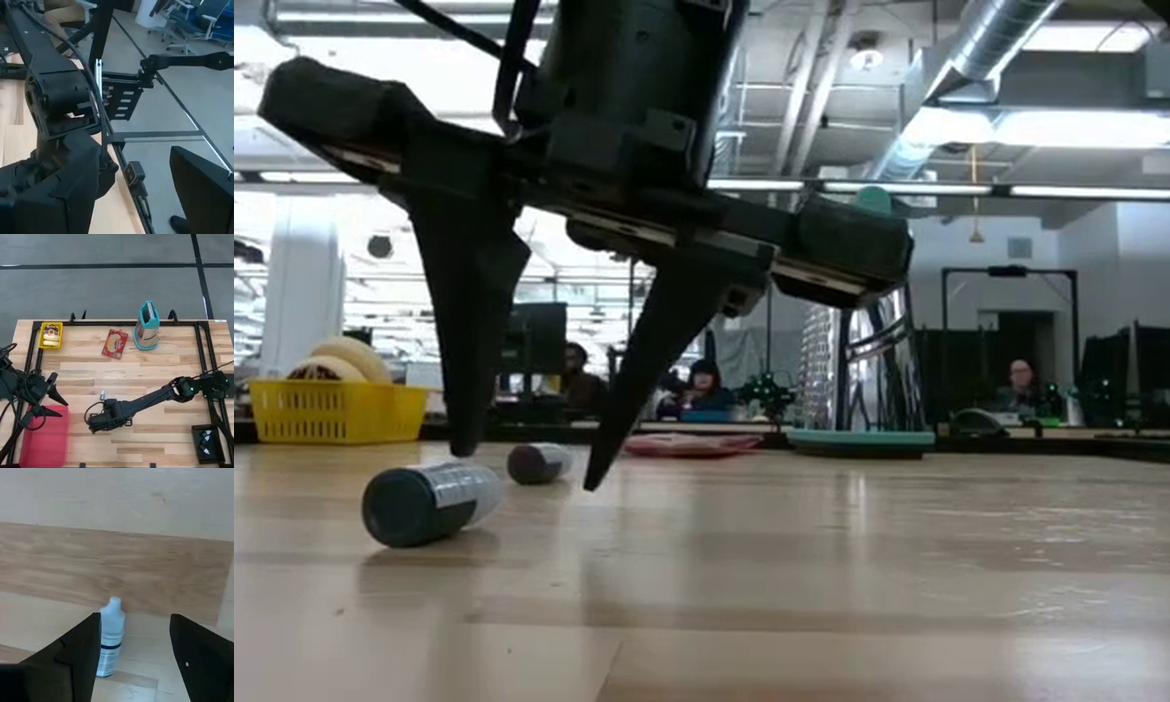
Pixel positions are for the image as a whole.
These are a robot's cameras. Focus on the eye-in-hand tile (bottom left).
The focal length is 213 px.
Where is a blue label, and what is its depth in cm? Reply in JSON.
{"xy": [110, 638], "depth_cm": 11.8}
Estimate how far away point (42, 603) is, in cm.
13.9
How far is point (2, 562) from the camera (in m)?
0.136
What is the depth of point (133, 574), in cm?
11.9
